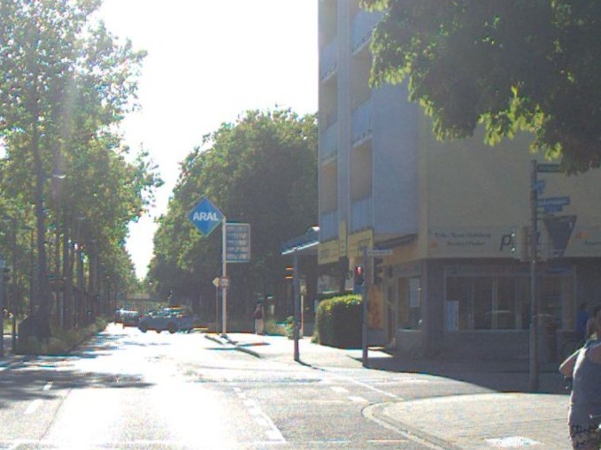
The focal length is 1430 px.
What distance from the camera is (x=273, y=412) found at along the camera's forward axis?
70.4 ft

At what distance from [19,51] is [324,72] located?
1175 cm

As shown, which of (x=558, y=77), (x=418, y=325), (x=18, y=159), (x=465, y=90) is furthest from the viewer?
(x=18, y=159)

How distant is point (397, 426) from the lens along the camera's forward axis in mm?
18800

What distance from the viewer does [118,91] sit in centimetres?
5564

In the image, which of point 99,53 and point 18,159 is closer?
point 99,53

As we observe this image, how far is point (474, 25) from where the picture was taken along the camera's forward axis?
17204 millimetres

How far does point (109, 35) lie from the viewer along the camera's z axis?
55240 millimetres

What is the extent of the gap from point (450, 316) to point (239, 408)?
25.3m

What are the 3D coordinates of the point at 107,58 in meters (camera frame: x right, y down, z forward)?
(-7.30, -6.02, 54.16)

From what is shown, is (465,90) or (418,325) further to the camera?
(418,325)

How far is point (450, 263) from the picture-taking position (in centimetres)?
4640

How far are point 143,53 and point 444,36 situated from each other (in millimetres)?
34685

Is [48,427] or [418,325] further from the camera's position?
[418,325]

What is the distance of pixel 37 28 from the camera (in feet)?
172

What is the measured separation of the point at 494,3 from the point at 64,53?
39.2 m

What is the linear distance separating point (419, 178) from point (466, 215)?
2.03m

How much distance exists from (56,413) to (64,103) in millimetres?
32002

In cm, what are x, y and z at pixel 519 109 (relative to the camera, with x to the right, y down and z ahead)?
(306, -154, 2058)

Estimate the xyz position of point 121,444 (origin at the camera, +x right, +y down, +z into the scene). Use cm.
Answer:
(-205, 241, 1625)

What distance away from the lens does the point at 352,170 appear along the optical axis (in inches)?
1981

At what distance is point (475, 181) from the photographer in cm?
4567

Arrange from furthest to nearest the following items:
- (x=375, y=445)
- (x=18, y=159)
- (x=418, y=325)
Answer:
(x=18, y=159) > (x=418, y=325) > (x=375, y=445)
